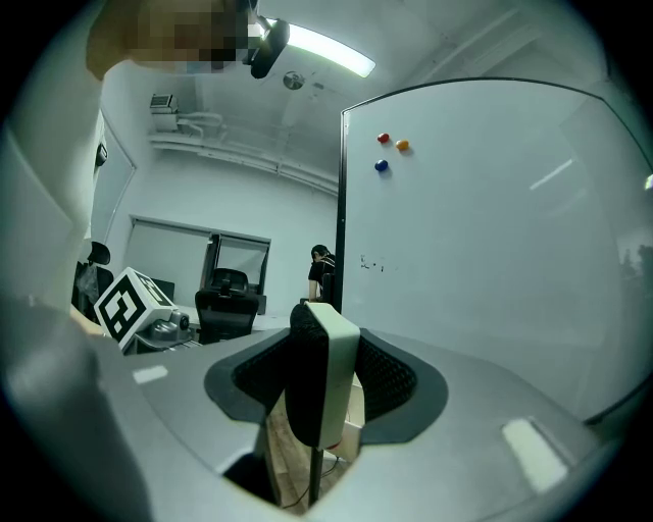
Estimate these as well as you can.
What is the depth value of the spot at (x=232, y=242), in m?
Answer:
2.1 meters
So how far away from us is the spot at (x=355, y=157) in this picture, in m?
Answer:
0.3 meters
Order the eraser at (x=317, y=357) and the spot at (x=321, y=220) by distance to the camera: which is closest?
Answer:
the eraser at (x=317, y=357)
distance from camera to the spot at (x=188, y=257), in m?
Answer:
1.7 meters
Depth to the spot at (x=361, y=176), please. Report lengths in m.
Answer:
0.3 meters
